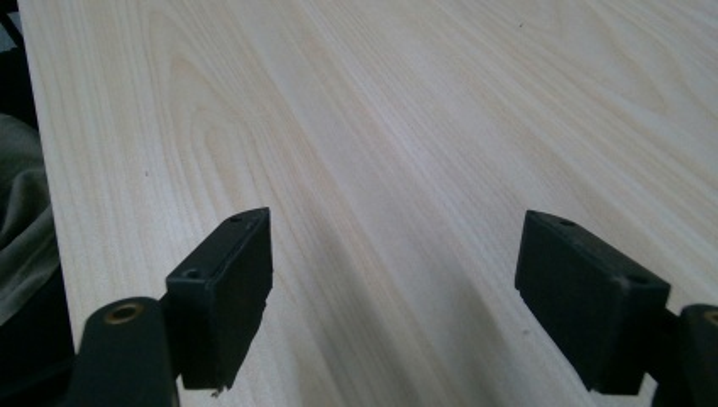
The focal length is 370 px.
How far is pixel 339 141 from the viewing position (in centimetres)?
15.5

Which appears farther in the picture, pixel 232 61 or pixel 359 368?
pixel 232 61

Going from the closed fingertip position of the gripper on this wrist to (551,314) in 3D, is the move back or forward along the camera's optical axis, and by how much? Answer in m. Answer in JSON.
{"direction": "back", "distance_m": 0.030}

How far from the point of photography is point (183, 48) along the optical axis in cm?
18.6

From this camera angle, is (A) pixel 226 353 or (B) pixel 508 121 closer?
(A) pixel 226 353

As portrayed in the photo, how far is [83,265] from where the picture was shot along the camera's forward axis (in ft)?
0.455

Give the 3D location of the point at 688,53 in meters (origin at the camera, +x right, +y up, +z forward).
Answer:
(0.146, 0.066, 0.162)

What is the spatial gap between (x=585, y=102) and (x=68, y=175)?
0.732 feet

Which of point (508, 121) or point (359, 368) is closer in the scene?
point (359, 368)

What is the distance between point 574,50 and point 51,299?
32.1cm

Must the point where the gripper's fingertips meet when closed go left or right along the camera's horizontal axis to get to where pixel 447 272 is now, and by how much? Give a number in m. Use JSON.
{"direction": "right", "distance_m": 0.022}

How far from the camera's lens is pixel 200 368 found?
6.7 centimetres

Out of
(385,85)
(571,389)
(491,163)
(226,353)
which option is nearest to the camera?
(226,353)

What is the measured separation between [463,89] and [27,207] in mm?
296

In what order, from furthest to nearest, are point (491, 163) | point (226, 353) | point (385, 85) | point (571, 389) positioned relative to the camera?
point (385, 85), point (491, 163), point (571, 389), point (226, 353)

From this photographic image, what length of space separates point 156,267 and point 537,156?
153 millimetres

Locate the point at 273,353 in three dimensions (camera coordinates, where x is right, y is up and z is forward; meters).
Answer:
(-0.028, -0.050, 0.121)

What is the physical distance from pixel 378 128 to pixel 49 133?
0.150 meters

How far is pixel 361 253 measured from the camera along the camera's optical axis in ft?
0.439

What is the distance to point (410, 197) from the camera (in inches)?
5.60

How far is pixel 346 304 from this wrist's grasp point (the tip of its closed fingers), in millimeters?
34

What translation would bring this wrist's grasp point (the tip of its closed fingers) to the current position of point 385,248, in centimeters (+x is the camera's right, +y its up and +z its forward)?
(0.1, -1.0, 2.2)

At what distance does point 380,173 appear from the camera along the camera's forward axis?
5.81 inches

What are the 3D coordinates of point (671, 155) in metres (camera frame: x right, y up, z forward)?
(0.122, 0.019, 0.143)

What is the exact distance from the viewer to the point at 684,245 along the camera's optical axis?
0.127 meters

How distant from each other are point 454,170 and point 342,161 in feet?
0.147

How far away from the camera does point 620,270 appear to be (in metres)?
0.066
